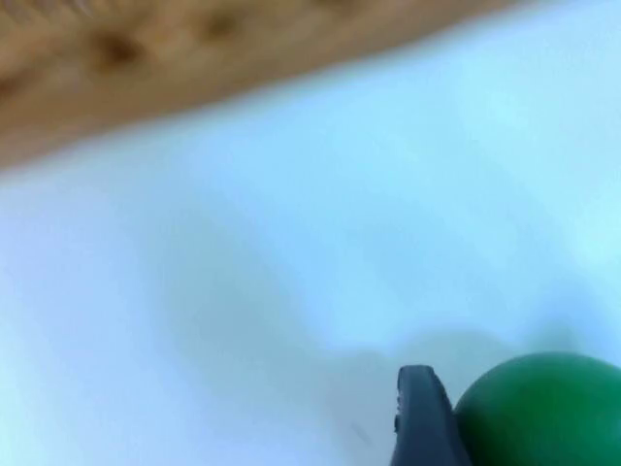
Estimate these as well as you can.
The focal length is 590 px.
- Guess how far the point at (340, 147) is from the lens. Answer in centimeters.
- The distance from the camera to the point at (340, 147) is 14.1 cm.
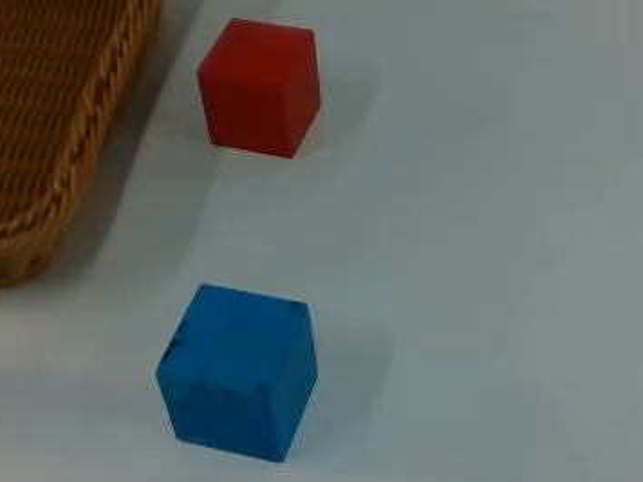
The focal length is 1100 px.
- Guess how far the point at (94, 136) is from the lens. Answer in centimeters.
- The distance from the camera to the point at (94, 136) is 52.7 cm.
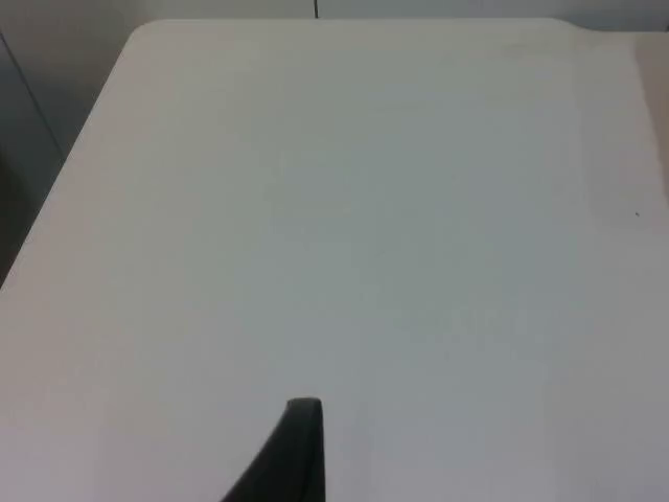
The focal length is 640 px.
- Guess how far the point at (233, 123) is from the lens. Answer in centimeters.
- The distance from the camera to the point at (233, 123) is 63.9 cm.
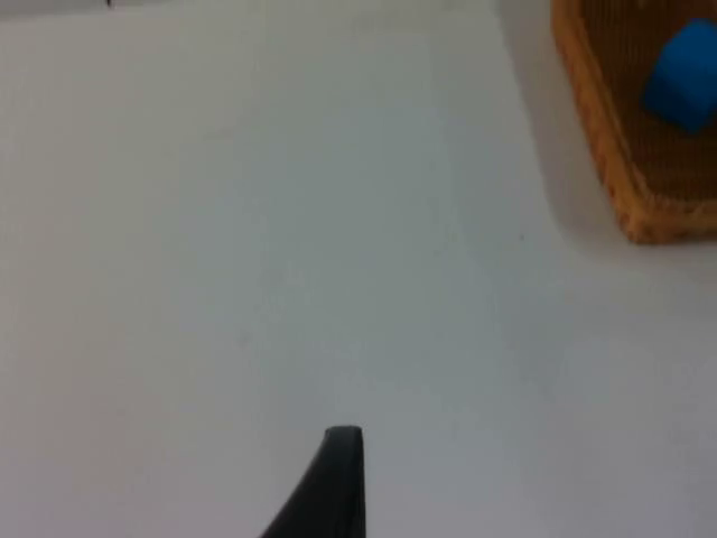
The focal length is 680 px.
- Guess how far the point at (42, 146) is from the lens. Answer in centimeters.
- The distance from the camera to the point at (42, 146) is 55.1 cm.
